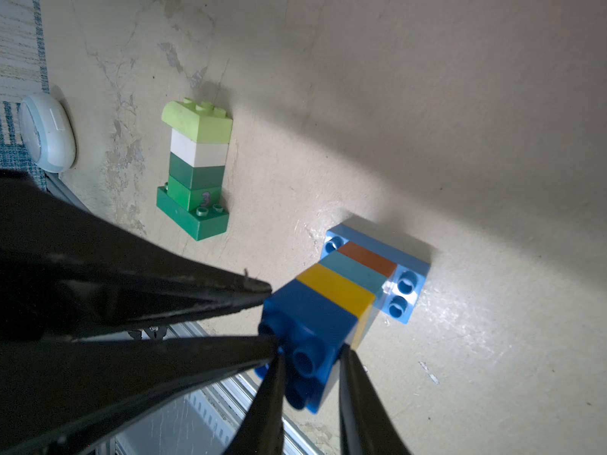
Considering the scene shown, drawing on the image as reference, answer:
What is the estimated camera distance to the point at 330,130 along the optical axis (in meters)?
0.167

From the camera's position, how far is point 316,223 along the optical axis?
18.9 centimetres

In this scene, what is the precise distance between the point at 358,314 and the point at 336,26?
0.152 meters

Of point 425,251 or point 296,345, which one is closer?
point 296,345

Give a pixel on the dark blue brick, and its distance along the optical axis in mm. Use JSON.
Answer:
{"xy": [309, 315], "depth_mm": 92}

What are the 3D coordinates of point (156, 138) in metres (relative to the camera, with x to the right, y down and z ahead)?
(-0.157, -0.089, 0.281)

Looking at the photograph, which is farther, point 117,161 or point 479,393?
point 117,161

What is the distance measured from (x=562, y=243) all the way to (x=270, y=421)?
144 mm

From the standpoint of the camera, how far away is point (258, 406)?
0.070 meters

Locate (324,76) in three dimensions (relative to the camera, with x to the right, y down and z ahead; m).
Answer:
(0.014, -0.090, 0.161)

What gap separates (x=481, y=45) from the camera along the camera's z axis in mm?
115

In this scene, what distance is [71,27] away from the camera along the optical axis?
332mm

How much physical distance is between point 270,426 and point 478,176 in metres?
0.136

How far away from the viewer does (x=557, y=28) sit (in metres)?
0.101

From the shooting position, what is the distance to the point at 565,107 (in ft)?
0.343

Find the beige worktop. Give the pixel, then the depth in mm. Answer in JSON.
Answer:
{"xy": [466, 157], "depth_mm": 128}

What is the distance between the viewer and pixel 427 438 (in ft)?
0.584

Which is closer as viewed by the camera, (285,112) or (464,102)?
(464,102)

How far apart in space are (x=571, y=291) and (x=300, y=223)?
6.15 inches
